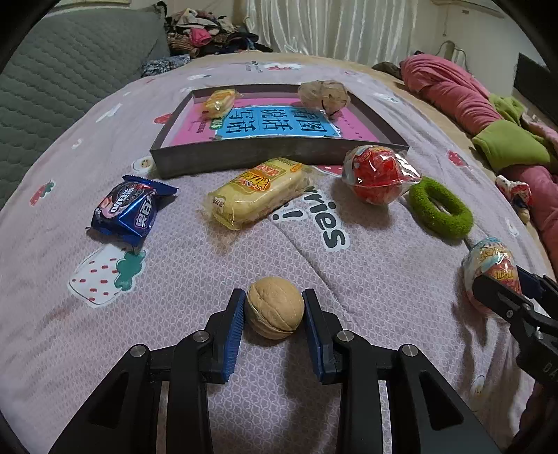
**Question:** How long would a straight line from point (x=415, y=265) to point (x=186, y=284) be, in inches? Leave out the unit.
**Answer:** 6.4

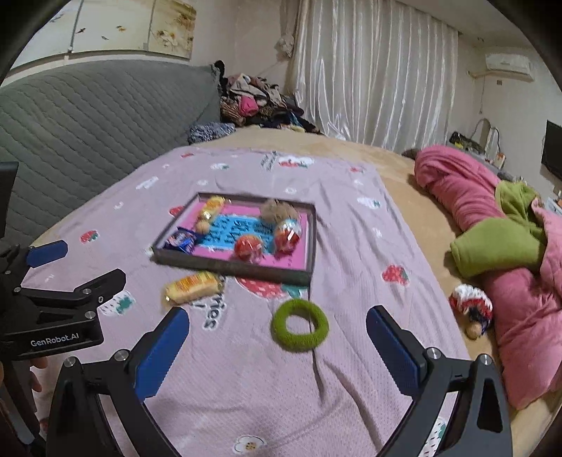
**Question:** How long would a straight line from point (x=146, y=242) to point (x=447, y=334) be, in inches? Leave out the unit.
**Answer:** 24.1

